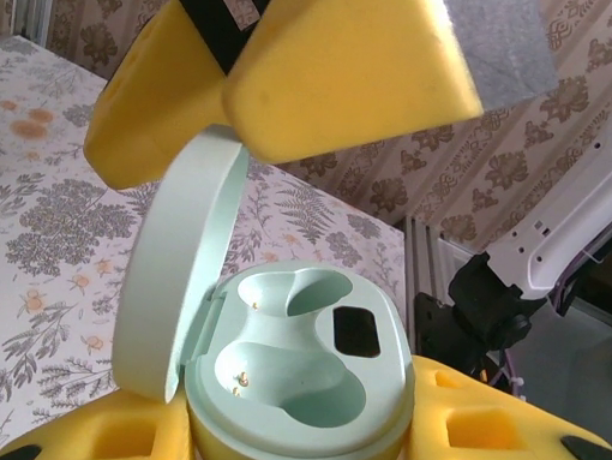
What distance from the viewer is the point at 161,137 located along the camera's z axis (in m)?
0.14

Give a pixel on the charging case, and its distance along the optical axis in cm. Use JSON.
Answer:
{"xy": [298, 396], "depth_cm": 7.1}

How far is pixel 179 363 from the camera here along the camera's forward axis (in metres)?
0.08

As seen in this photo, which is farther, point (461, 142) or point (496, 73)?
point (461, 142)

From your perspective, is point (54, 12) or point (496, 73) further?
point (54, 12)

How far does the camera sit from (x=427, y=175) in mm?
797

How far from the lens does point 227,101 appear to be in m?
0.07

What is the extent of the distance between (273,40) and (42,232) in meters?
0.46

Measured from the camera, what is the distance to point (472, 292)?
515 millimetres

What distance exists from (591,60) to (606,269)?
58.3cm

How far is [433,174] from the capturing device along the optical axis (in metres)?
0.79

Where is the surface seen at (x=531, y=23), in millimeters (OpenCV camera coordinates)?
(42, -39, 88)

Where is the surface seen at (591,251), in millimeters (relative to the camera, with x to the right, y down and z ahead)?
(474, 36, 790)

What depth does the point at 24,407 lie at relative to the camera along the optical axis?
0.33m

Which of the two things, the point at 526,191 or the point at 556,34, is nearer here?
the point at 556,34

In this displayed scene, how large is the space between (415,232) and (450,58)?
0.76m

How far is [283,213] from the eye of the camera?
0.67 m

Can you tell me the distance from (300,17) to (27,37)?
2.924ft
